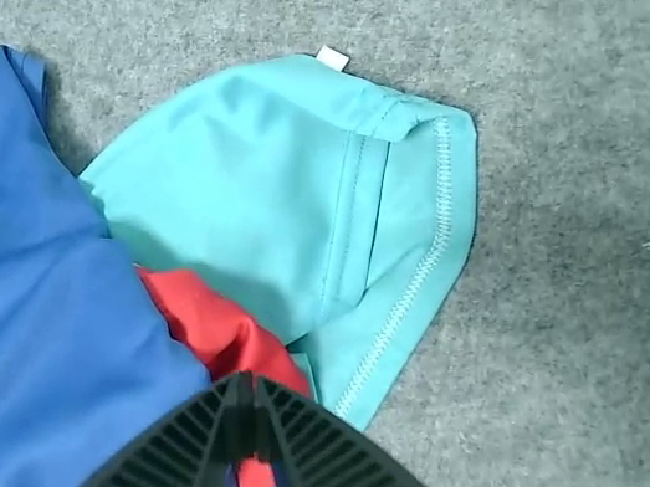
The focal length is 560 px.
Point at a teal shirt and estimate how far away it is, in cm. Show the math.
Location: (311, 188)
Endpoints: (179, 93), (444, 296)
Apparent size = √((444 − 179)² + (296 − 93)²) = 334 px
True size ≈ 13.3 cm
Depth = focal length × true size / apparent size = 560 × 13.3 / 334 = 22.3 cm
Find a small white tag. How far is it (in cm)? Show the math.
Location: (328, 55)
Endpoints: (318, 51), (346, 65)
Apparent size = √((346 − 318)² + (65 − 51)²) = 31 px
True size ≈ 1.2 cm
Depth = focal length × true size / apparent size = 560 × 1.2 / 31 = 21.7 cm
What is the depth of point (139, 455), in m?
0.103
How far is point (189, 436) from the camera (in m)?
0.110
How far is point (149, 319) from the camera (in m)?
0.192
